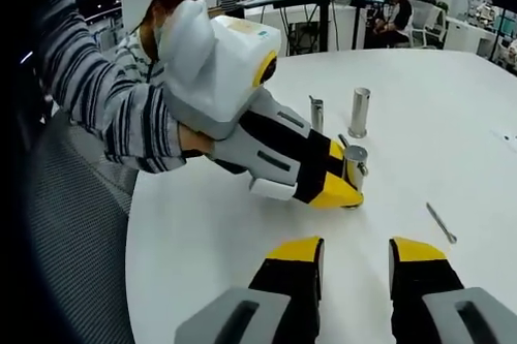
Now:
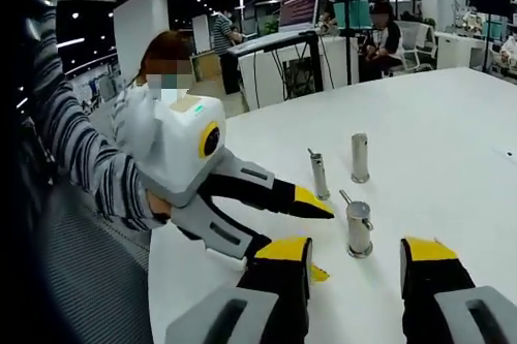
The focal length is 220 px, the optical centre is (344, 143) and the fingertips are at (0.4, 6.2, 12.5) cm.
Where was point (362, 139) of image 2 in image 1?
[365, 93]
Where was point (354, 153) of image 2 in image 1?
[354, 106]
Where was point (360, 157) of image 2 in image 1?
[360, 111]
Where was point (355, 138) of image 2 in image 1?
[357, 92]
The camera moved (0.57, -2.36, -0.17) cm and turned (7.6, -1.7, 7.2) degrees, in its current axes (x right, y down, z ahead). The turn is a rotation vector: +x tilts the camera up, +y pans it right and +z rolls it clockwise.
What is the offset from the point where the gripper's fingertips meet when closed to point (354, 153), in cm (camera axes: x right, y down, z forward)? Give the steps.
Match in image 1: (354, 106)
Lens distortion: small
With the camera's turn undone = (354, 106) rotated by (-7.6, 1.7, -7.2) degrees = (358, 134)
Shift in y = 134 - 153 = -19 px
Pixels from centre = 134 - 143 = -9 px
Depth = (focal length * move down - pixels from centre * move ahead) / shift = (220 * (-2.36) - (-9) * (-0.17)) / (-19) = (-519.2 - 1.53) / (-19) = -520.73 / (-19) = 27.4 cm
Right of the camera = (x - centre x) * depth / focal length = (354 - 344) * 27.4 / 220 = 1.2 cm
Down from the camera = (y - centre y) * depth / focal length = (153 - 143) * 27.4 / 220 = 1.2 cm
Offset = (right, down, depth) - fingertips = (1.2, 1.2, 27.4) - (0.4, 6.2, 12.5) = (0.8, -5.0, 14.9) cm
Between the fingers? no
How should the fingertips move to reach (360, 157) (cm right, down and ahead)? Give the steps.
Match in image 1: (360, 111)
Lens distortion: small
With the camera's turn undone = (360, 111) rotated by (-7.6, 1.7, -7.2) degrees = (364, 138)
Shift in y = 138 - 157 = -19 px
Pixels from centre = 138 - 143 = -5 px
Depth = (focal length * move down - pixels from centre * move ahead) / shift = (220 * (-2.36) - (-5) * (-0.17)) / (-19) = (-519.2 - 0.85) / (-19) = -520.05 / (-19) = 27.4 cm
Right of the camera = (x - centre x) * depth / focal length = (360 - 344) * 27.4 / 220 = 2.0 cm
Down from the camera = (y - centre y) * depth / focal length = (157 - 143) * 27.4 / 220 = 1.7 cm
Offset = (right, down, depth) - fingertips = (2.0, 1.7, 27.4) - (0.4, 6.2, 12.5) = (1.6, -4.5, 14.9) cm
Between the fingers? no
